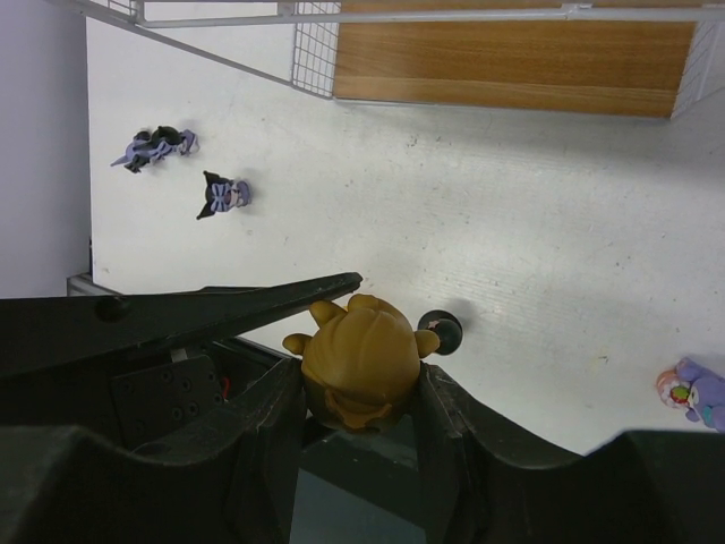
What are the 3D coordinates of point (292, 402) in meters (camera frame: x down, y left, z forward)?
(0.030, 0.015, 0.102)

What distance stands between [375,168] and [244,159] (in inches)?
6.49

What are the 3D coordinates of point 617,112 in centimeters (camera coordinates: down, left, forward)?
(-12.3, -20.2, 34.5)

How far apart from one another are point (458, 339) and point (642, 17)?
0.301 m

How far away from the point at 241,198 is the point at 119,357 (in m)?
0.394

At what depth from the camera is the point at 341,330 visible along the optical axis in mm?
131

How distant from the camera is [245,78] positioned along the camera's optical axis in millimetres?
491

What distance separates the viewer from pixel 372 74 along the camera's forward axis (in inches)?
16.42

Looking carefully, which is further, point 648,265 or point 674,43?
point 648,265

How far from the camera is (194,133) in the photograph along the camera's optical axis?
536mm

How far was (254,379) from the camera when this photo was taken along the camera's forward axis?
0.571 metres

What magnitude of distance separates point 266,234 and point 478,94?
277 millimetres

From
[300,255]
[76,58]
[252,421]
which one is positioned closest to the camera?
[252,421]

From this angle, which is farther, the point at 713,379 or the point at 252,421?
the point at 713,379

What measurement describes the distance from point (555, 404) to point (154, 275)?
526mm

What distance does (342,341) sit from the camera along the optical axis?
0.128 m

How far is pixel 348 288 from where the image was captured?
169mm

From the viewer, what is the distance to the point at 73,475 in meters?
0.032

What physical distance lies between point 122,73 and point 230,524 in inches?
25.42

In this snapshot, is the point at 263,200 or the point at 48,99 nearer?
the point at 263,200

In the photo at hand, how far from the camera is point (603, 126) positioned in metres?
0.361

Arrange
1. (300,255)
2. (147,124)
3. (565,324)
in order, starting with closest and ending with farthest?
(565,324) < (300,255) < (147,124)

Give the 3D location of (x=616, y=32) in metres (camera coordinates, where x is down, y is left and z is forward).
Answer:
(-0.180, -0.194, 0.332)
